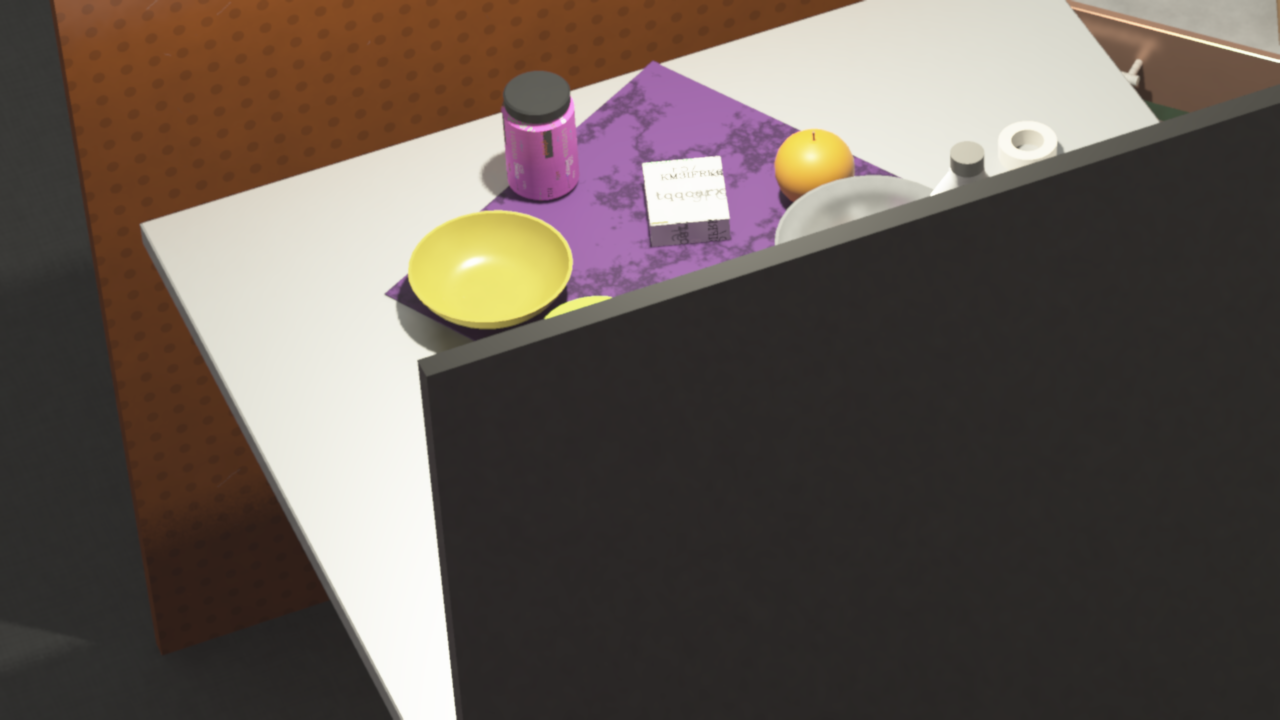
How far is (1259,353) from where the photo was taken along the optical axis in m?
4.128

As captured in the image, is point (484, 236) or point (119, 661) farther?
point (119, 661)

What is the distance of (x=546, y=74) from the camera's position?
476.1cm

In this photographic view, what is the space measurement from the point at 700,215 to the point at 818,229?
11.2 centimetres

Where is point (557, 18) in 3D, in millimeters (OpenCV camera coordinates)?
(-84, -347, 5092)

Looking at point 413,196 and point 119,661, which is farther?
point 119,661

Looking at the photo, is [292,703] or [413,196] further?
[292,703]

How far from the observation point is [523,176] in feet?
15.676

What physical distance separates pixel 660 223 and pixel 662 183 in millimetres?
57

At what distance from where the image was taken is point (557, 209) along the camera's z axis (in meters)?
4.790

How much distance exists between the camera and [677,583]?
4.024 meters

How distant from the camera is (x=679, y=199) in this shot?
4750 mm

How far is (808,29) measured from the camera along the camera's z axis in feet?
16.303

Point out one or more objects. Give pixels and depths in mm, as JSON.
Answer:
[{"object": "bowl", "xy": [490, 268], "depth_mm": 4728}]

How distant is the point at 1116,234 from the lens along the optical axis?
3967 millimetres

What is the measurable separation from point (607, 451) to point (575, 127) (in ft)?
3.034

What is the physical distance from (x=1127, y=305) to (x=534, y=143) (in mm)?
885

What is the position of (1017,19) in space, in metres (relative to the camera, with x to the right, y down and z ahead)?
(0.374, -0.337, 4.965)
